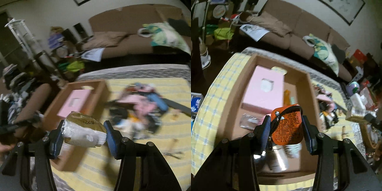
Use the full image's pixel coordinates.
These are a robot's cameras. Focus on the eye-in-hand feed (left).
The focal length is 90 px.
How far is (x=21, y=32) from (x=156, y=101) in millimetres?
2086

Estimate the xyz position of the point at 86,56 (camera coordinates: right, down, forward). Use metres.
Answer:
(-0.101, -0.505, 1.105)

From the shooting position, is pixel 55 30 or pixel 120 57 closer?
pixel 120 57

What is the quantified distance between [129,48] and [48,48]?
1.65 m

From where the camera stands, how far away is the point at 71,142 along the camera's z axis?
9.7cm

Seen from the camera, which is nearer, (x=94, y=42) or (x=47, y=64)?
(x=94, y=42)

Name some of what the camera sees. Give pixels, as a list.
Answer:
- white rack (19, 34)

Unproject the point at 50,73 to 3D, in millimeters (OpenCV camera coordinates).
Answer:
(-821, -411, 1475)

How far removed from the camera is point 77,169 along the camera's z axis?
226 mm

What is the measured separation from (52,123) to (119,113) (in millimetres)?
316

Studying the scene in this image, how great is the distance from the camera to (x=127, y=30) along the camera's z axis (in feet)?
3.50

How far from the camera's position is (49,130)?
14.85 inches

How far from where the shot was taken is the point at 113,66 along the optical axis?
3.499ft

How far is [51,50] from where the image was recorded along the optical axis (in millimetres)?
1582

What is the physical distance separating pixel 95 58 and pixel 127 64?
0.40 m

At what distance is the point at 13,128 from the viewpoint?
15.1 cm

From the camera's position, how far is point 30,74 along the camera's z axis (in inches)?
40.53

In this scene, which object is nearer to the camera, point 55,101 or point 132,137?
point 132,137
